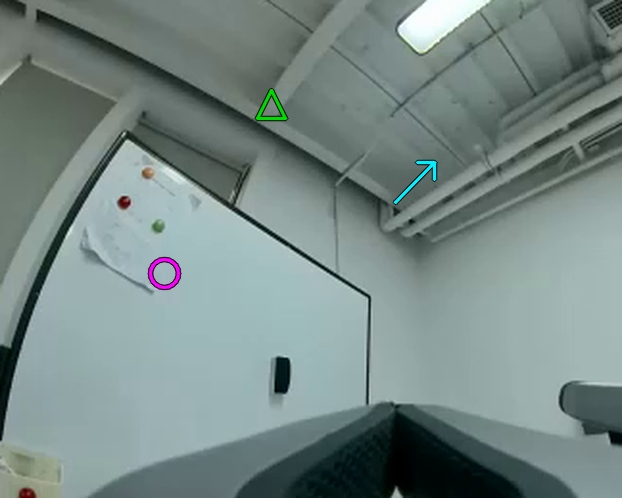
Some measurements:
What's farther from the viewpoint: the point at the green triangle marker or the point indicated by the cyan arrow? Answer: point indicated by the cyan arrow
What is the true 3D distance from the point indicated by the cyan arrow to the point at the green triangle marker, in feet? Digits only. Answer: 4.1
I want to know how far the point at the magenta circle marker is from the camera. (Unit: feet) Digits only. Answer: 2.4
